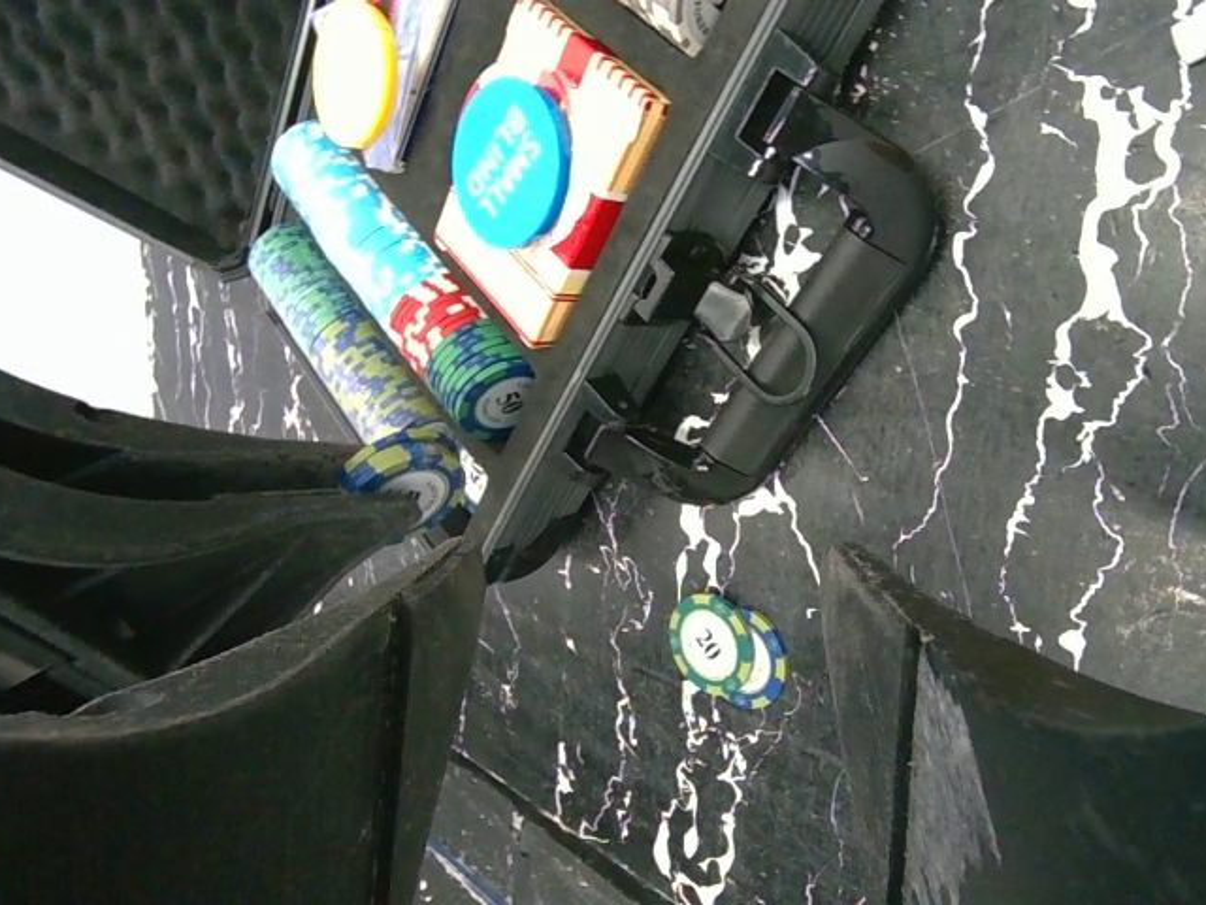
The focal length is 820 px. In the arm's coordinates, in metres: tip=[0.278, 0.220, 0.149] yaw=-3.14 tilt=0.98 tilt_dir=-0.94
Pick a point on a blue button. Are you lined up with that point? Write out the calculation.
Blue button: pixel (513, 132)
Going straight down, the gripper lands at: (946, 471)
Error right in the image ≈ -0.102 m
Error up in the image ≈ 0.101 m
Image right, in the arm's axes = (cos(yaw), sin(yaw)) = (cos(-3.14), sin(-3.14)) = (-1.000, -0.002)
Image up, in the arm's axes = (-sin(yaw), cos(yaw)) = (0.002, -1.000)
Move = error right × image right + error up × image up = -0.102 × (-1.000, -0.002) + 0.101 × (0.002, -1.000) = (0.102, -0.101) m
New position = tip + move = (0.278, 0.220) + (0.102, -0.101) = (0.380, 0.119) m
Distance to move = √(0.102² + (-0.101)²) = 0.144 m
Lined up (within 0.02 m)? 0.144 ≥ 0.02, so no
